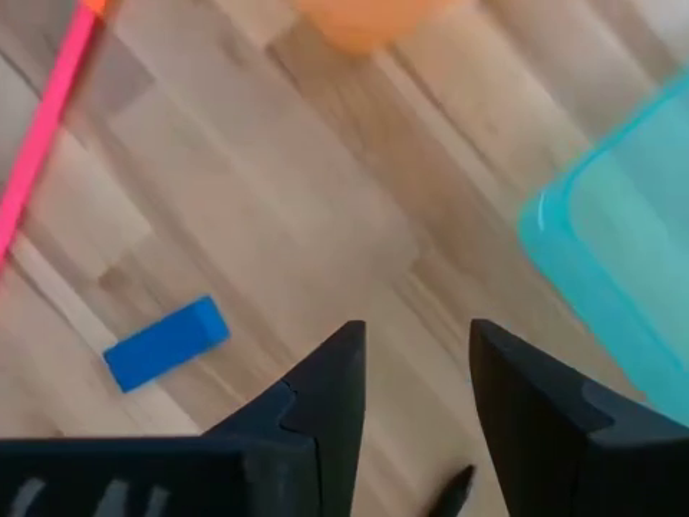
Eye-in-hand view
The distance of the spot at x=325, y=152 from the small blue rectangular eraser block located at x=165, y=345 is about 4.3 inches.
The distance separating the spot at x=546, y=148 and the spot at x=243, y=96 is roughly 5.6 inches.
The distance between the lens and the small blue rectangular eraser block located at x=165, y=345 is 8.1 inches.
The actual distance between the spot at x=494, y=308 and the spot at x=267, y=239 is close to 4.3 inches.
Seen from the camera, the spot at x=425, y=362 lies at a depth of 8.4 inches.
